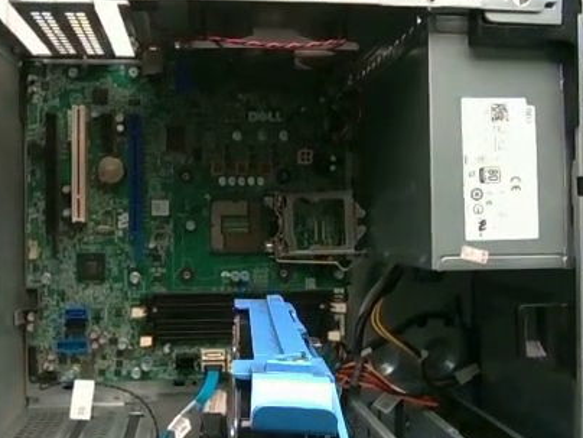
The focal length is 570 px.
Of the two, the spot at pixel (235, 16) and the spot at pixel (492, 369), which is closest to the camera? the spot at pixel (235, 16)
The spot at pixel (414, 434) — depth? 43.2 cm
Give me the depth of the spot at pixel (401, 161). 35.9 cm
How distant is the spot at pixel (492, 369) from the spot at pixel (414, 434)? 7.8 cm
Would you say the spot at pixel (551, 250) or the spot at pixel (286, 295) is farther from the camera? the spot at pixel (286, 295)
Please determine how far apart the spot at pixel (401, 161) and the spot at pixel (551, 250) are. 9.8 cm
